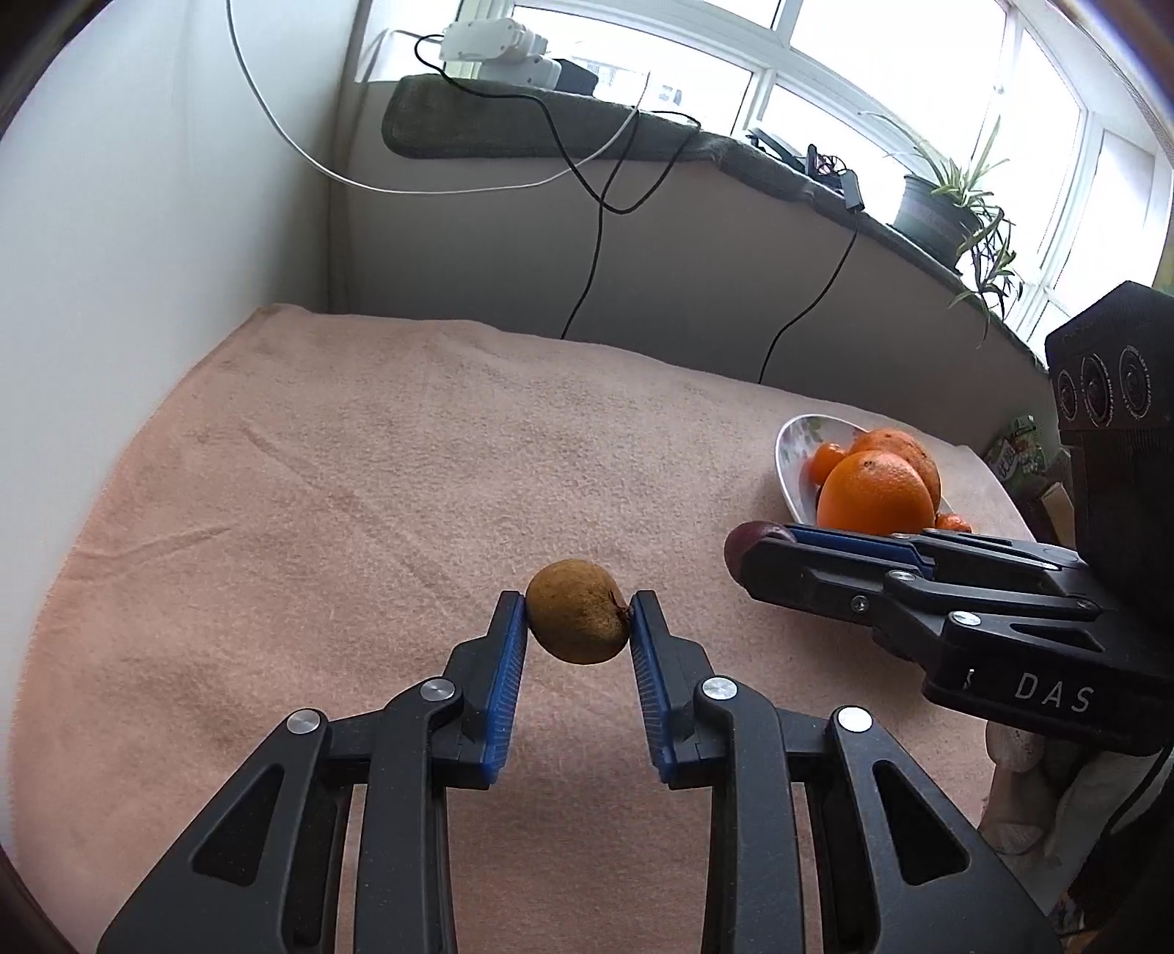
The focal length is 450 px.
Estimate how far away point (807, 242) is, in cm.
39.1
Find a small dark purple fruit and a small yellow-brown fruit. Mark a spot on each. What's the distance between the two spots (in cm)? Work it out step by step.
Small dark purple fruit: pixel (752, 531), depth: about 13.2 cm
Small yellow-brown fruit: pixel (577, 610), depth: about 11.1 cm
Gap across the image: about 5.7 cm
Depth gap = 13.2 - 11.1 = 2.1 cm
Straight-line distance = sqrt(gap across the image^2 + depth gap^2) = sqrt(5.7^2 + 2.1^2) = 6.1 cm
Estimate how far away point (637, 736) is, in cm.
14.0
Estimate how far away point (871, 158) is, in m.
0.860
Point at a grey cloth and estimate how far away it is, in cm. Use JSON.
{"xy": [430, 120], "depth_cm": 29.0}
